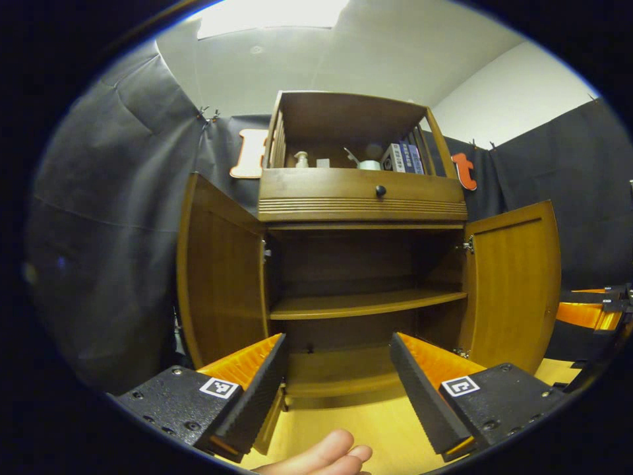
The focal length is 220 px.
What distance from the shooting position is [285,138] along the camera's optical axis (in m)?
0.816

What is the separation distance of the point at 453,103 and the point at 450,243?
5.397ft

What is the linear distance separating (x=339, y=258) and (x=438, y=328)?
0.485 metres

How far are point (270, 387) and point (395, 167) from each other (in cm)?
79.5

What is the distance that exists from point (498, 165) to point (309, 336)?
1560mm

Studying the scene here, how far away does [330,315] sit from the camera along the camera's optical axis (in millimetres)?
422

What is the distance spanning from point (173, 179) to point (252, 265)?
536 mm

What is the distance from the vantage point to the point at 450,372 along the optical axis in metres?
0.069

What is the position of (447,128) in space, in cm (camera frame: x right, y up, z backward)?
(106.4, 106.2, -129.3)

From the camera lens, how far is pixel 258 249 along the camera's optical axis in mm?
416

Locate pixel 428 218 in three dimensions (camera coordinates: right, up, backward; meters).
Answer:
(0.272, 0.056, -0.461)

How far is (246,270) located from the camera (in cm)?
35.3

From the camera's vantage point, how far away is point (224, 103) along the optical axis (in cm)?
112.2

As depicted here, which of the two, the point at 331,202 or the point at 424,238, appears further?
the point at 424,238

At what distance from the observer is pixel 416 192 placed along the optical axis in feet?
1.556

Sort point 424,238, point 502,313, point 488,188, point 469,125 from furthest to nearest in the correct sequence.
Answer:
point 469,125
point 488,188
point 424,238
point 502,313

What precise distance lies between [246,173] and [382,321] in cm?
90.3

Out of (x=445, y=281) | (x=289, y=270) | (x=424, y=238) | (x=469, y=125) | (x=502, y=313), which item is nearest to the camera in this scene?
(x=502, y=313)

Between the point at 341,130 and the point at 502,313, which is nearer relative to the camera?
the point at 502,313

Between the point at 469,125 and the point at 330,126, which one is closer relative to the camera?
the point at 330,126

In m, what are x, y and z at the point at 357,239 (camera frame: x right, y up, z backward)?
(0.155, -0.007, -0.781)

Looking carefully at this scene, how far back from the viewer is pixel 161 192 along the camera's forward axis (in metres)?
0.541

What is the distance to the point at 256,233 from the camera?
0.408m
